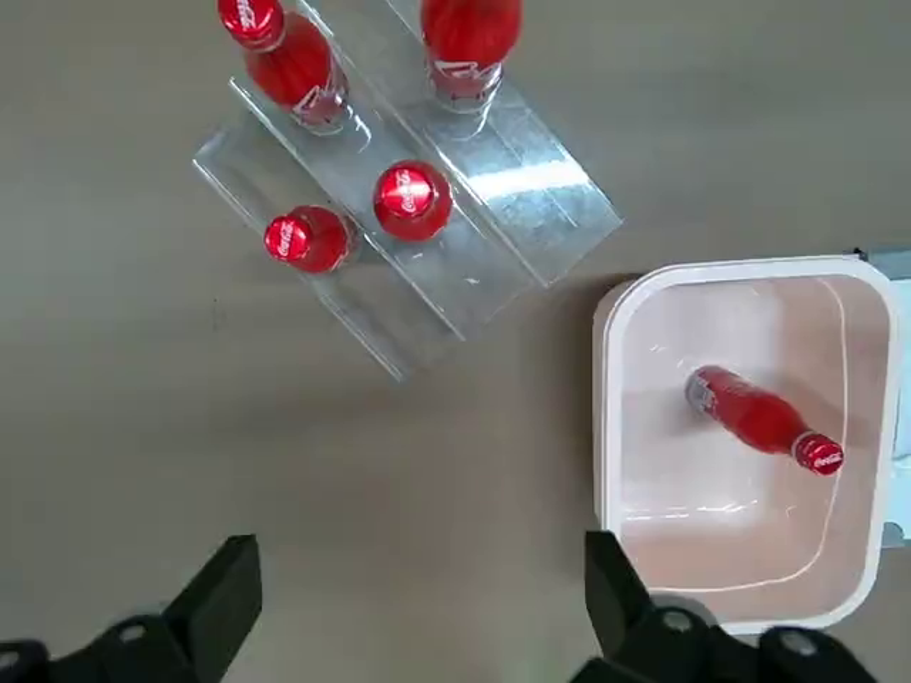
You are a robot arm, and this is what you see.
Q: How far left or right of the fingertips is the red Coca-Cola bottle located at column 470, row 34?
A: right by 1.4 centimeters
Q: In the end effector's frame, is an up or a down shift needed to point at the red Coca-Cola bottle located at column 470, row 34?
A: up
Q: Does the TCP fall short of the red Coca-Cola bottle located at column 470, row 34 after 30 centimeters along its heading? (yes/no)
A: no
